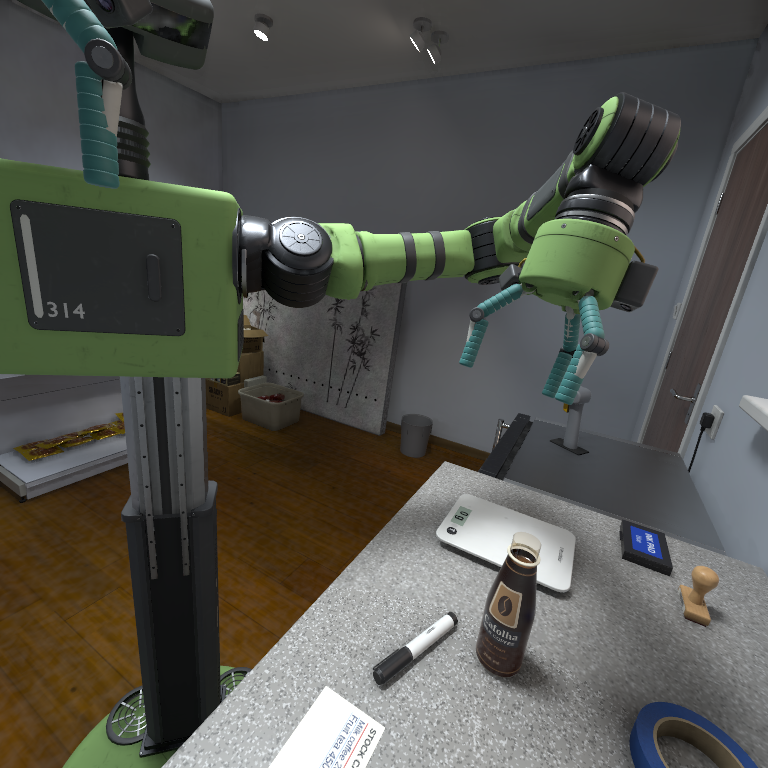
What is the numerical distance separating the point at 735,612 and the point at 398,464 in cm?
227.1

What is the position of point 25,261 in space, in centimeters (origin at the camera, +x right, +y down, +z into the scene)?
(-37.9, -12.9, 41.2)

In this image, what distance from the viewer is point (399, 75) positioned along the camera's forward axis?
265.2cm

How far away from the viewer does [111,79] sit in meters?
0.171

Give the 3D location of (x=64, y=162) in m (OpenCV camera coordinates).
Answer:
(-2.186, -1.516, 2.665)

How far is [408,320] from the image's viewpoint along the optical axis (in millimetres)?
3091

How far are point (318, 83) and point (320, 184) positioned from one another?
67.3 cm

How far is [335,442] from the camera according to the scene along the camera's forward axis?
304.9cm

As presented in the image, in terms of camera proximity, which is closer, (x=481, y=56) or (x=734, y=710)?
(x=734, y=710)

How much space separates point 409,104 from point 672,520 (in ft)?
9.769

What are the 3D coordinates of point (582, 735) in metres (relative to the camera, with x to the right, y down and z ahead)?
(0.211, 0.374, 0.414)

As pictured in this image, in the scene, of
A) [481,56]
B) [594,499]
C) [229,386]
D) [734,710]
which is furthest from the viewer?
[229,386]

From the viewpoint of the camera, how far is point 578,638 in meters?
0.528

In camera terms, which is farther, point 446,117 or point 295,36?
point 446,117

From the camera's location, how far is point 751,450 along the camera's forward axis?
0.876 m

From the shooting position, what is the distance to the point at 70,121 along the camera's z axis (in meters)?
2.643

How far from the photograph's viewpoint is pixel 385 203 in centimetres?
298.0

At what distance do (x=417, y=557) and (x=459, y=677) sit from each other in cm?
19.6

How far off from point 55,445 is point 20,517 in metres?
0.483

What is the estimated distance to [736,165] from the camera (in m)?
1.682

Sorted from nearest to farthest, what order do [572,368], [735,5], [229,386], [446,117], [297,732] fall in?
[572,368] → [297,732] → [735,5] → [446,117] → [229,386]

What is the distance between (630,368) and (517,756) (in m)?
2.521

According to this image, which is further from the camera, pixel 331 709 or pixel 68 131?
pixel 68 131
